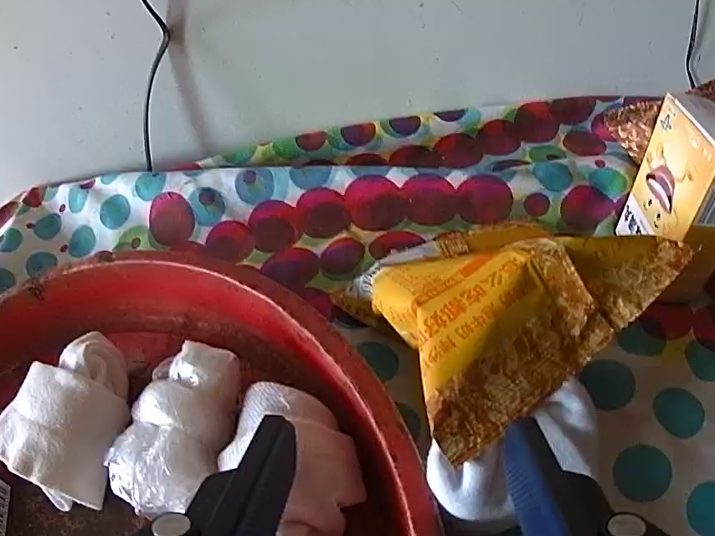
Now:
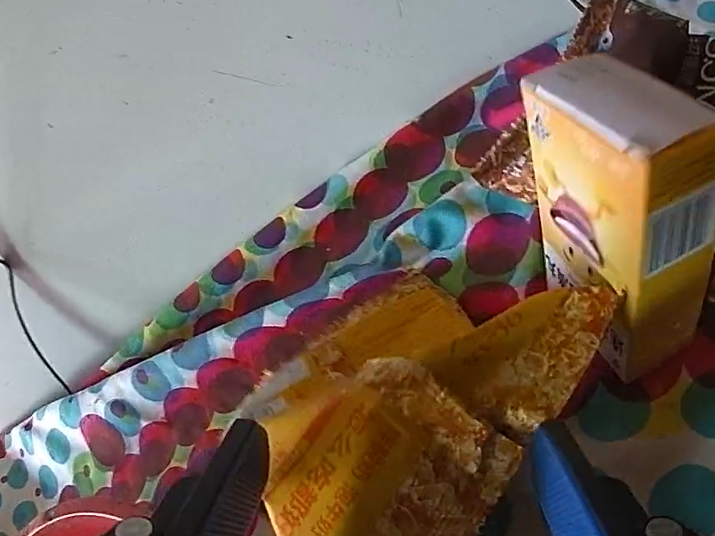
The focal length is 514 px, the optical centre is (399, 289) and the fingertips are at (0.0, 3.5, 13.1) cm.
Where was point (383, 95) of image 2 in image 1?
[533, 69]
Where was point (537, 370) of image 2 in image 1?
[633, 279]
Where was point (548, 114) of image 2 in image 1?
[676, 115]
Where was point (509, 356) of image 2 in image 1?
[616, 266]
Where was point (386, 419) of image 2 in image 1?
[530, 272]
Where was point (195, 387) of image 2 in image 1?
[293, 206]
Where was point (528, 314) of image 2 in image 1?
[631, 244]
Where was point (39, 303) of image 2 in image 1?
[170, 83]
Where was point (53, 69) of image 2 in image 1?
out of view
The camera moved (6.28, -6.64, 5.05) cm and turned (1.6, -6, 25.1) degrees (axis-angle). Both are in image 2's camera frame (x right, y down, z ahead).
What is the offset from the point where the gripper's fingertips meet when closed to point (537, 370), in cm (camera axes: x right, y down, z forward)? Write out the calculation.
Same point in image 1: (633, 279)
Lens distortion: too large to triangulate
Depth by eye ~ 12.5 cm
Right of the camera = (x - centre x) * depth / focal length = (537 - 399) * 12.5 / 514 = 3.4 cm
Down from the camera = (y - centre y) * depth / focal length = (370 - 289) * 12.5 / 514 = 2.0 cm
From the fingertips = (right, down, depth) - fingertips = (3.4, 2.0, 12.5) - (0.0, 3.5, 13.1) = (3.4, -1.5, -0.6) cm
If I closed now, would that point be between the fingertips? maybe
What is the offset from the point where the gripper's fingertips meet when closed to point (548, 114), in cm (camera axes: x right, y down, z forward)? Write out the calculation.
Same point in image 1: (676, 115)
Lens distortion: too large to triangulate
Depth by eye ~ 12.2 cm
Right of the camera ~ 3.8 cm
Down from the camera ~ -4.5 cm
From the fingertips = (right, down, depth) - fingertips = (3.8, -4.5, 12.2) - (0.0, 3.5, 13.1) = (3.8, -8.0, -0.9) cm
If I closed now, would that point be between the fingertips? no
